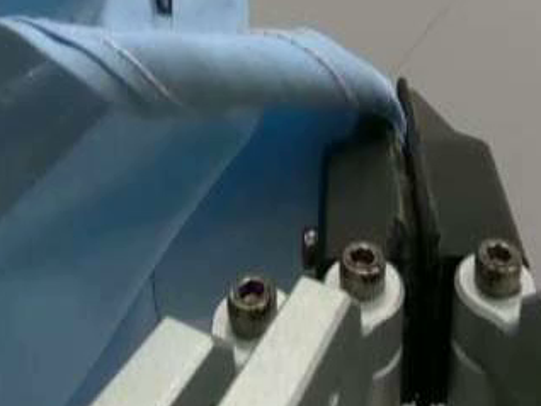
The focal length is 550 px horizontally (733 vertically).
the point at column 407, row 160 or the point at column 466, row 21 in front ... the point at column 407, row 160
the point at column 334, row 9 distance to camera ... 74.1 centimetres
the point at column 438, row 152 distance from viewpoint ... 11.6 centimetres
